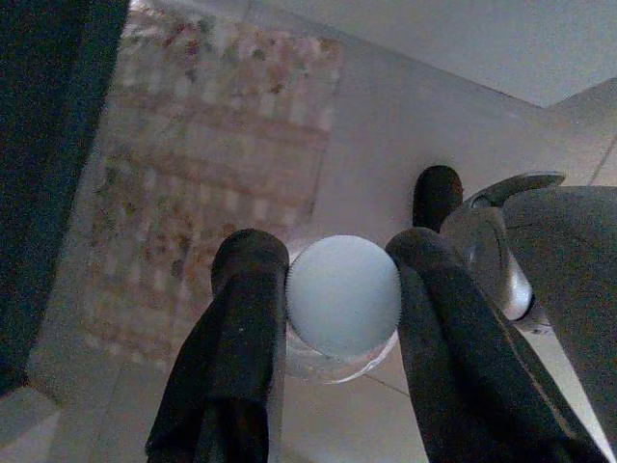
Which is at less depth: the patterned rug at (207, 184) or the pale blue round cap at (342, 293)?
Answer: The pale blue round cap is nearer the lens.
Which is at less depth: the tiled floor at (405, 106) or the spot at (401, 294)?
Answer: The spot at (401, 294) is nearer the lens.
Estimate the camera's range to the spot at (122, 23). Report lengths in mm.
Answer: Somewhere near 662 mm.
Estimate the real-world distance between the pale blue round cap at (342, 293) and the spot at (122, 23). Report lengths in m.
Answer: Estimated: 0.758 m.
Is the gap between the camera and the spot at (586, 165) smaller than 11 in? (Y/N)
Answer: N.
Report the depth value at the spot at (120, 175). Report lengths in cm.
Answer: Maybe 71.5 cm.
